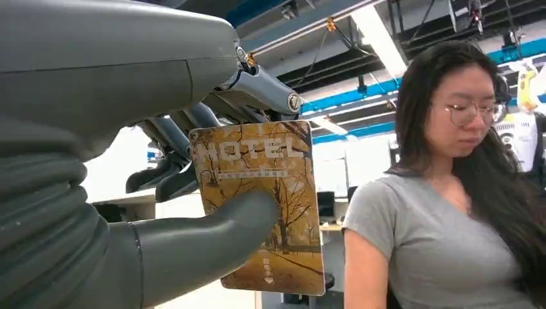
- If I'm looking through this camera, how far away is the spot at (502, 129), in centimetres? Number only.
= 145.7
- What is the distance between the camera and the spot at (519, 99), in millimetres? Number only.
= 1478
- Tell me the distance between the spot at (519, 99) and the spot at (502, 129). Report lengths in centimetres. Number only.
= 20.1
